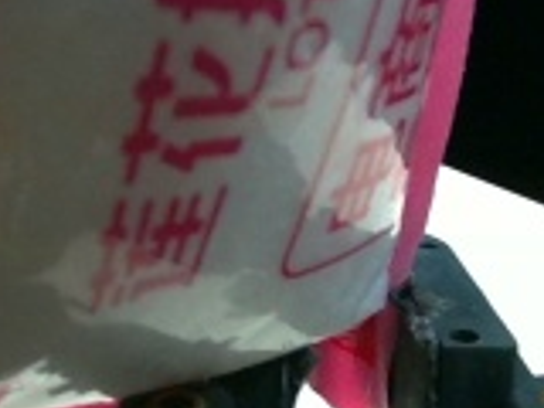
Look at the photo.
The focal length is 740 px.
Query: Determine whether the point at (x=212, y=328) is located at a distance greater than 0.16m from the camera.
A: Yes
B: No
Result: B
Query: what is distance of the point at (x=324, y=249) to the camera
A: 0.437m
B: 0.073m
C: 0.240m
D: 0.132m
Result: B
Query: how far away is the point at (x=127, y=338) from the camera in this shot
A: 0.066m
B: 0.033m
Result: A
Query: What is the Euclidean distance between the point at (x=419, y=103) and the point at (x=270, y=277)?
Result: 0.022m
